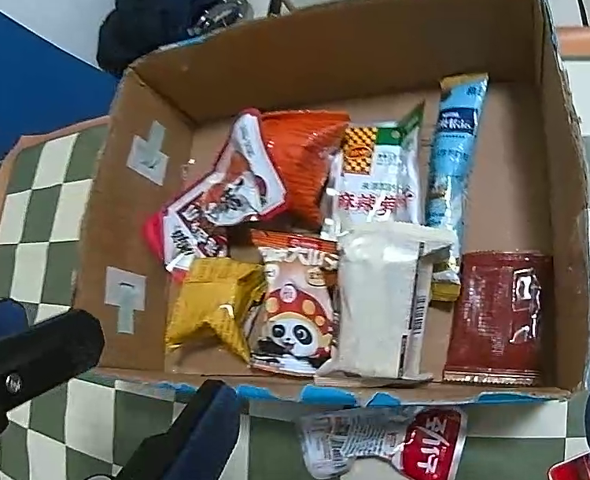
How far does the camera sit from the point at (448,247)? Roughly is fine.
Somewhere near 12 inches.
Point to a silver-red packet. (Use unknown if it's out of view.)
(381,443)
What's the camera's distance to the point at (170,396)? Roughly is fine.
About 17 inches.
